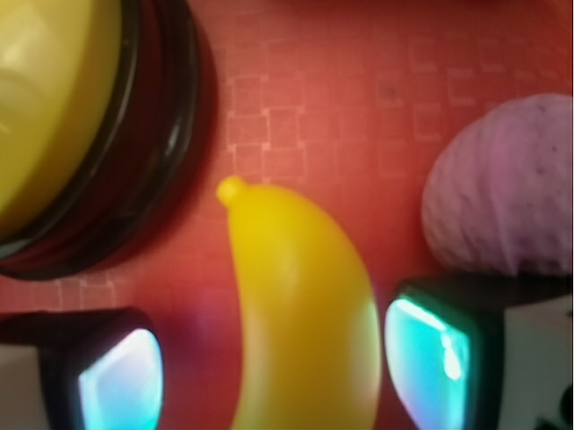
At what distance from the camera does point (x=179, y=132) appear?
A) 3.5 centimetres
B) 6.1 centimetres
C) 10.6 centimetres
B
Estimate how far from the lens point (x=473, y=83) is.
A) 6.4 centimetres
B) 1.6 centimetres
C) 3.2 centimetres
A
Work out how far point (x=485, y=29) is from point (x=379, y=129).
A) 15.3 centimetres
B) 3.7 centimetres
C) 7.5 centimetres
D) 31.4 centimetres
B
How far does the camera sit from point (x=384, y=125)?
A) 6.7 centimetres
B) 12.7 centimetres
A
Guess how far point (x=209, y=55) is from the lens.
A) 10.4 centimetres
B) 7.2 centimetres
B
Would you say point (x=379, y=129) sits under 4.6 centimetres away from the camera?
A) No
B) Yes
A
How far into the scene is point (x=485, y=29), counting from the camera?
A) 6.4 centimetres
B) 14.0 centimetres
C) 20.8 centimetres
D) 9.5 centimetres
A
If I drew a straight line from point (x=409, y=152) to point (x=179, y=132), how long would it be?
A) 5.0 centimetres
B) 11.0 centimetres
A
